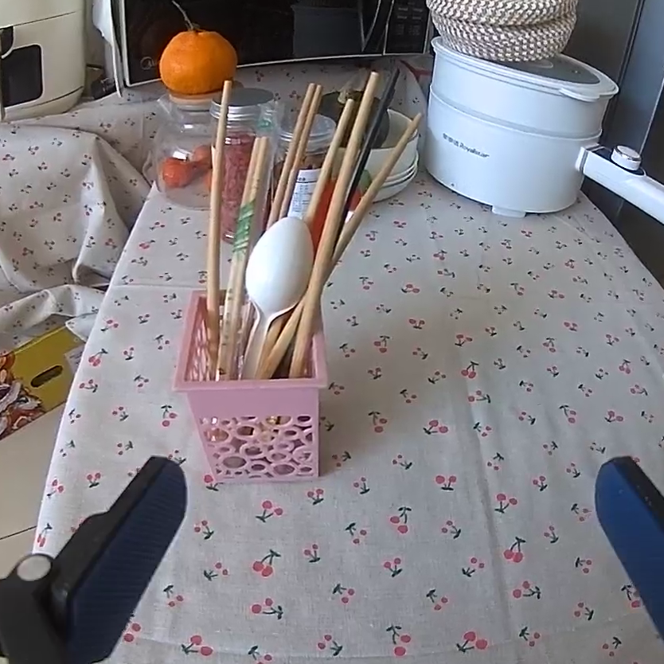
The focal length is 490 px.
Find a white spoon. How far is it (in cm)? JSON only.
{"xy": [279, 263], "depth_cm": 25.3}
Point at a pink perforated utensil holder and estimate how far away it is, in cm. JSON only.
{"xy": [257, 428], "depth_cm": 25.4}
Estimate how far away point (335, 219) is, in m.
0.253
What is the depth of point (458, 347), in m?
0.404
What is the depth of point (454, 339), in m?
0.411
